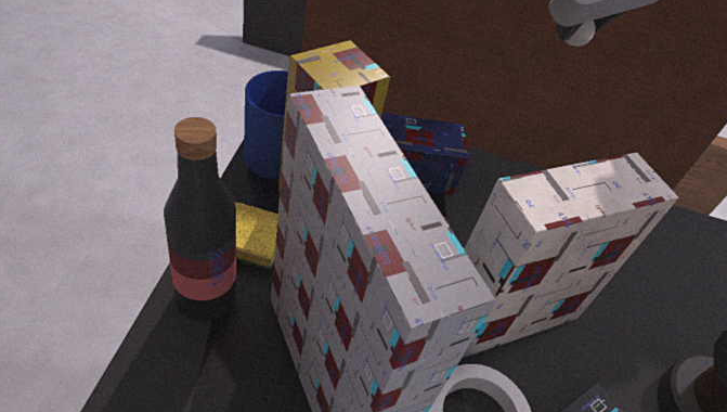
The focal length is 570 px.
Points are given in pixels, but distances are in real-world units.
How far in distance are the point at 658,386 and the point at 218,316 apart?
479 mm

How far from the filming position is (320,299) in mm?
441

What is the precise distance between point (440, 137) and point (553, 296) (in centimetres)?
25.8

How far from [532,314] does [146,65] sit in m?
1.651

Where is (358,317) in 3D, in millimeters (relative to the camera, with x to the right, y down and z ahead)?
(-3, 72, 369)

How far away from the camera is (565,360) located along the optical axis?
621mm

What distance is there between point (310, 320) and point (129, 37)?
1774mm

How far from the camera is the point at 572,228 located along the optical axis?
461mm

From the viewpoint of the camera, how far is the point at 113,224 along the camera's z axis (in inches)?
56.82

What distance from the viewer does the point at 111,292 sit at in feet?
4.344

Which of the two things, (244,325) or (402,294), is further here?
(244,325)

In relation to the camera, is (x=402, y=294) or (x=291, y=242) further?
(x=291, y=242)

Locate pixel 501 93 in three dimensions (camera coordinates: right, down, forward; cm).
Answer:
(24.2, -19.7, 97.9)

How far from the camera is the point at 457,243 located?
341 mm

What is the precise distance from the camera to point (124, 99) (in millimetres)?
1745

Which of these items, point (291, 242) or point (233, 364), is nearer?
point (291, 242)

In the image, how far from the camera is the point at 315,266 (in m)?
0.434
